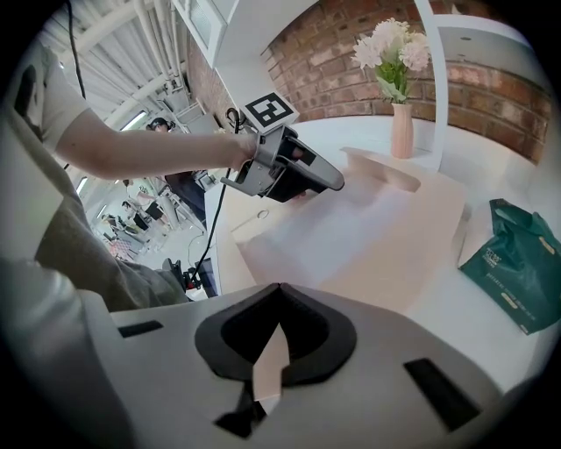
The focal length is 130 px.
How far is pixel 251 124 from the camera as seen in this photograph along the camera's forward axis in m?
0.172

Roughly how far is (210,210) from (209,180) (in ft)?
11.774

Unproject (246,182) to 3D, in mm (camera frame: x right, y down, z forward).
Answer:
(-49, -55, 185)

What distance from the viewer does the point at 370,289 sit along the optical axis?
126 mm

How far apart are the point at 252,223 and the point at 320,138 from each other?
496 mm

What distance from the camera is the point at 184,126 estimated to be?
5.737 feet

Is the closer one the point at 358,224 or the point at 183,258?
the point at 358,224

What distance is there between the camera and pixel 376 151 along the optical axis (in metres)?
0.304

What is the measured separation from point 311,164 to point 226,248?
0.229 metres

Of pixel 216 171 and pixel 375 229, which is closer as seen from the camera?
pixel 375 229

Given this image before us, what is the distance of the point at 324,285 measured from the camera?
152 mm

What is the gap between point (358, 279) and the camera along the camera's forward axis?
13.9 centimetres

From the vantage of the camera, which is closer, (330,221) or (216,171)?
(330,221)

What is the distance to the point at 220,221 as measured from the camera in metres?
0.350

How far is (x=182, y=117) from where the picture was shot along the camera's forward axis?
1.976 meters

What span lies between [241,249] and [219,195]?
32.4 cm

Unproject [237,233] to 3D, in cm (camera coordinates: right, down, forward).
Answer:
(-9.3, 2.9, 28.5)

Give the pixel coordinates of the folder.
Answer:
(413, 238)
